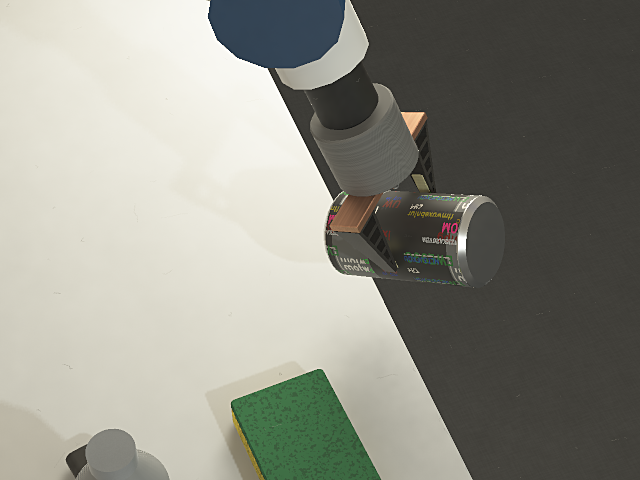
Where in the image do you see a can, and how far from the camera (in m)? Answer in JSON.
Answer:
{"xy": [427, 239], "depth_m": 0.921}

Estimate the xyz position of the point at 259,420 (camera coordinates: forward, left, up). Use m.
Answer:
(0.943, 0.044, -0.130)

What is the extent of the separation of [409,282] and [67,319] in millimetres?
1244

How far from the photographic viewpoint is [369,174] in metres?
0.89

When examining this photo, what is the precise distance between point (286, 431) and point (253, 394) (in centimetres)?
4.1

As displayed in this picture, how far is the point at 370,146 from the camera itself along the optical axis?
87.3cm

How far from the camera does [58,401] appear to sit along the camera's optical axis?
38.90 inches

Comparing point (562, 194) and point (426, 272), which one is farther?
point (562, 194)

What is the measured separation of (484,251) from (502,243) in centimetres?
2.7

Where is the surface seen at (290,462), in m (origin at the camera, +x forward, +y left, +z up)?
(0.920, 0.021, -0.157)

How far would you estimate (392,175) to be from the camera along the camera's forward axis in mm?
892

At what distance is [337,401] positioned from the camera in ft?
3.13

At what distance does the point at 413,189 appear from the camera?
93.42 inches

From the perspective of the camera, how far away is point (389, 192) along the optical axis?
0.97m

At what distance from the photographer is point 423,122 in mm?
946

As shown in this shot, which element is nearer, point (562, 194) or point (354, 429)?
point (354, 429)

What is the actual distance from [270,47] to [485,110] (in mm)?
1738

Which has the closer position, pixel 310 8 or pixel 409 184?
pixel 310 8
